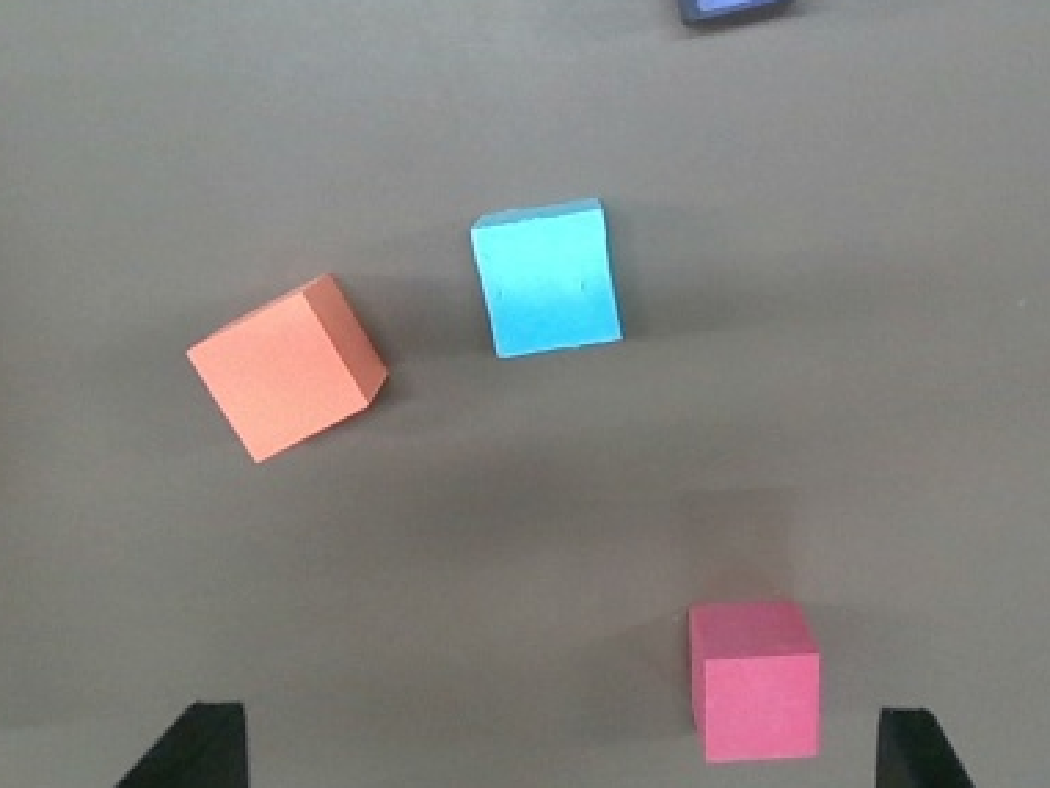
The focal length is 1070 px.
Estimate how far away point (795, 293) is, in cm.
55.5
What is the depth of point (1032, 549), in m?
0.60
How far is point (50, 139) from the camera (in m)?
0.51
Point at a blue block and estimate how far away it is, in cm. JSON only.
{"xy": [547, 279], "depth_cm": 48.1}
